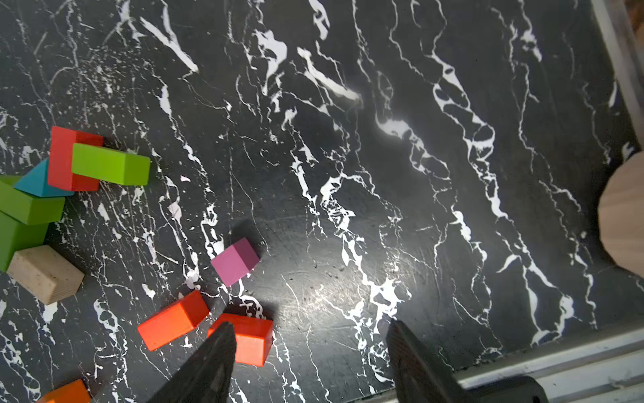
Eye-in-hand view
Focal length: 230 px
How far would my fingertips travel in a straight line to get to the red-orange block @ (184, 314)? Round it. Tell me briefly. That's about 20 centimeters.
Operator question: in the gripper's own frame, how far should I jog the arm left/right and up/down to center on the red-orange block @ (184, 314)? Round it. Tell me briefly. Shift 14 centimeters left and 11 centimeters down.
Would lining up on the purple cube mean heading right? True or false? False
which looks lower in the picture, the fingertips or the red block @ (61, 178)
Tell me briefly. The fingertips are lower in the picture.
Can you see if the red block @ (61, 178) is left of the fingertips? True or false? True
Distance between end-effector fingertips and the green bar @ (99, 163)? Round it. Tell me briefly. Distance is 27 centimeters.
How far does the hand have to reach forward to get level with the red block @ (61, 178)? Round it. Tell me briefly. 16 centimeters along the approach axis.
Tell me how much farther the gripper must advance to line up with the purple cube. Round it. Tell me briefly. 11 centimeters or so.
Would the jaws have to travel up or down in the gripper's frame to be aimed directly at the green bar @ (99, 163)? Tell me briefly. You'd move up.
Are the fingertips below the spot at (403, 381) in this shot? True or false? False.
